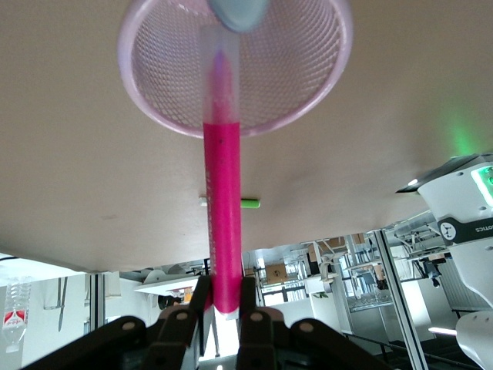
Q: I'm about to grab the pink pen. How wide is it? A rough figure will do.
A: 14 mm.
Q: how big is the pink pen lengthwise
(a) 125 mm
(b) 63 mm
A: (a)
